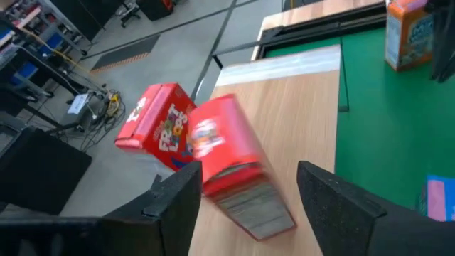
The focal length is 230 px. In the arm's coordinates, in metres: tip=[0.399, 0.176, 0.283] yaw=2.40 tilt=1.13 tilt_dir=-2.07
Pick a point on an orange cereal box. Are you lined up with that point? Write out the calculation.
Orange cereal box: pixel (409, 21)
Going straight down, the gripper lands at: (311, 244)
Gap right in the image ≈ 0.210 m
Gap up in the image ≈ 0.294 m
Image right, in the arm's axes = (cos(yaw), sin(yaw)) = (cos(2.40), sin(2.40)) = (-0.737, 0.675)
Image up, in the arm's axes = (-sin(yaw), cos(yaw)) = (-0.675, -0.737)
Move = gap right · image right + gap up · image up = 0.210 · (-0.737, 0.675) + 0.294 · (-0.675, -0.737) = (-0.353, -0.075) m
Goal = tip + move = (0.399, 0.176) + (-0.353, -0.075) = (0.046, 0.101) m
Distance to move = √((-0.353)² + (-0.075)²) = 0.361 m
Lined up (within 0.02 m)? 0.361 ≥ 0.02, so no
